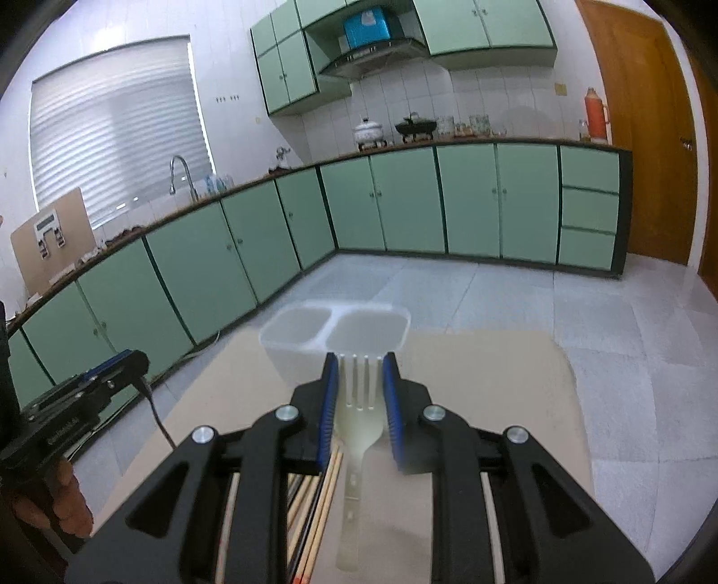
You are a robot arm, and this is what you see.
Operator: how far is the translucent plastic fork near (359, 404) from pixel (300, 262) in real life
[centimetres] Leave out the unit.
Robot: 189
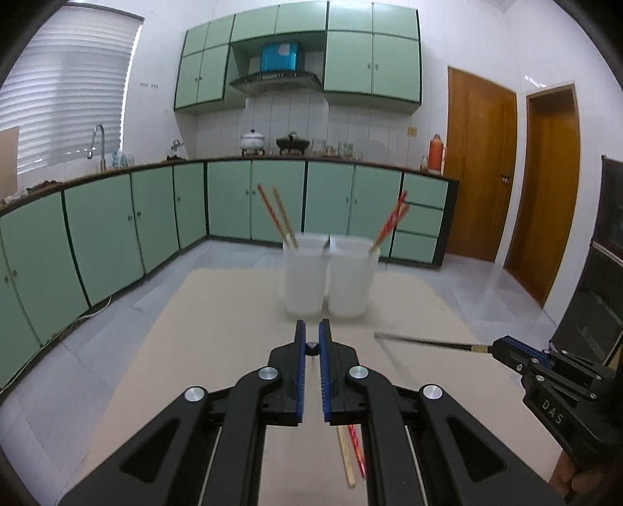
Operator: how far is the red chopstick near (357, 450) from pixel (216, 213) in real life
[centimetres] Leave out the unit.
Robot: 217
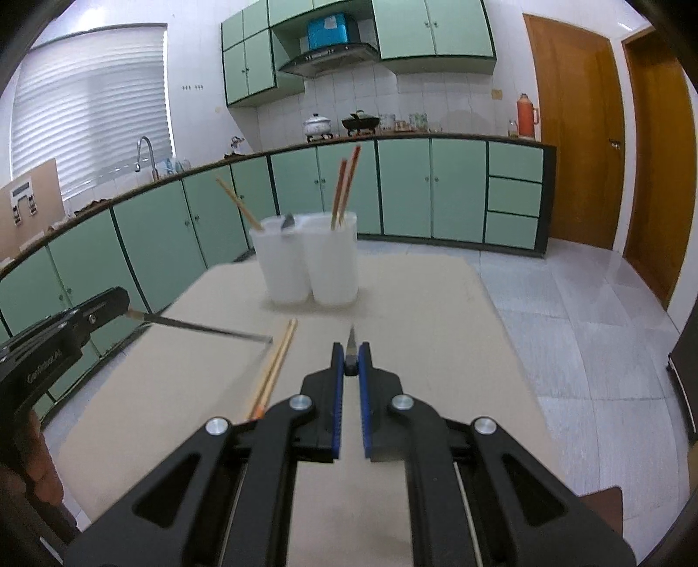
Operator: how far is pixel (532, 378) from pixel (243, 149) in real life
[centimetres] Leave out the unit.
Robot: 284
